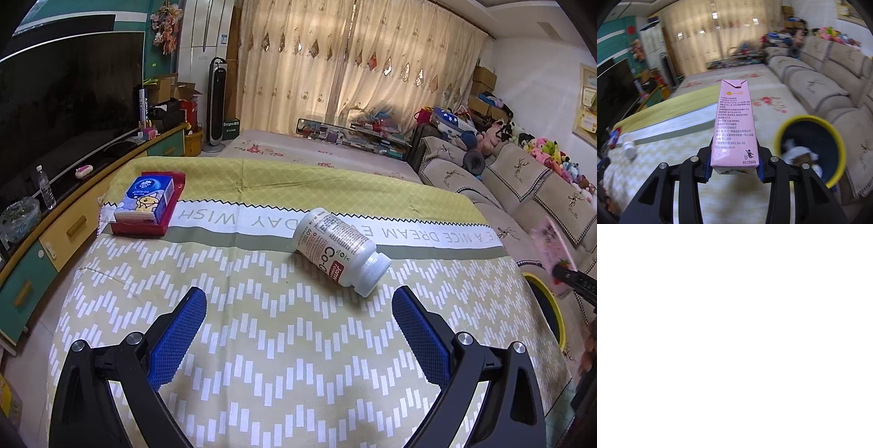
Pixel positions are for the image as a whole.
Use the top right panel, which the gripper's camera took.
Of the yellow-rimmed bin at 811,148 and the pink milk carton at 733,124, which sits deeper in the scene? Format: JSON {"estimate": "yellow-rimmed bin"}
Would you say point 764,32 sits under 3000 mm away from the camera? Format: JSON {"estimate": true}
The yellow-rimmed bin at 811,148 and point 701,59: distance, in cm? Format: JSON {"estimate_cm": 290.0}
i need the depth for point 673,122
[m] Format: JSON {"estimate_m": 0.274}
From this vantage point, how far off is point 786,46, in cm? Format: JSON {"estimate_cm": 162.9}
